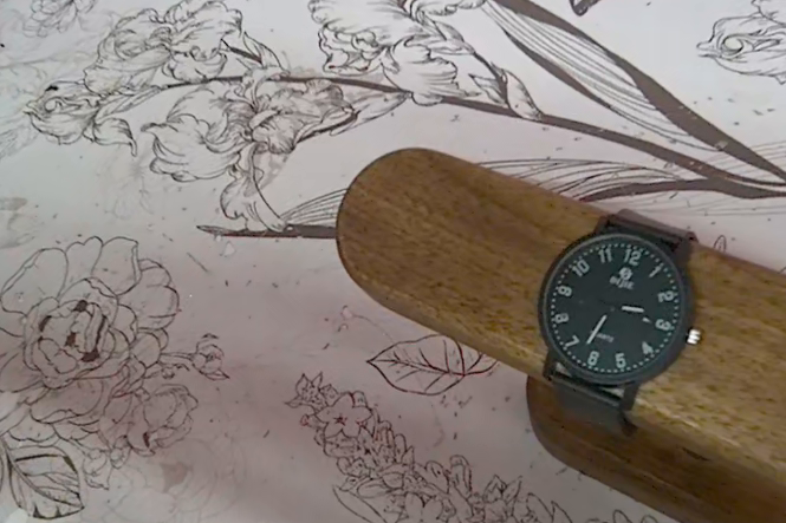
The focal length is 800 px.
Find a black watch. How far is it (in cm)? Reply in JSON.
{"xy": [617, 287], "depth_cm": 21.6}
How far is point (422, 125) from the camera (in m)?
0.386
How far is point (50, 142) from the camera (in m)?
0.443
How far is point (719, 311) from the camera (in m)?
0.212
